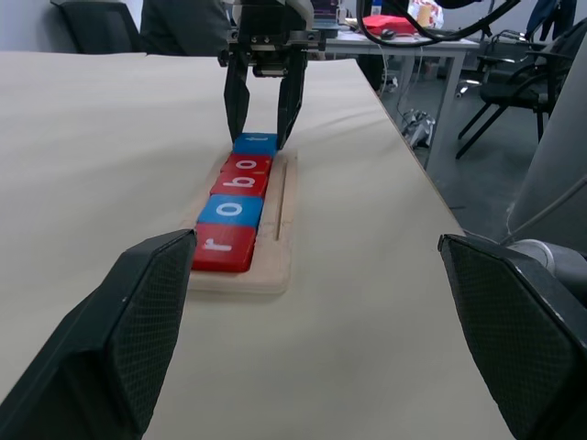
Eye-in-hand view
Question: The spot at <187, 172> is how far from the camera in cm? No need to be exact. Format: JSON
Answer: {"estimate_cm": 27}

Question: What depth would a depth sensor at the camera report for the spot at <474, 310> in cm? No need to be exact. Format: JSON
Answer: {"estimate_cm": 8}

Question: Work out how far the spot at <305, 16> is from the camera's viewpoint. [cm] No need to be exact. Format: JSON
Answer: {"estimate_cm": 27}

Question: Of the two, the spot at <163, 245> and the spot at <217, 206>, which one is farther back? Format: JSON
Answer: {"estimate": "spot at <217, 206>"}

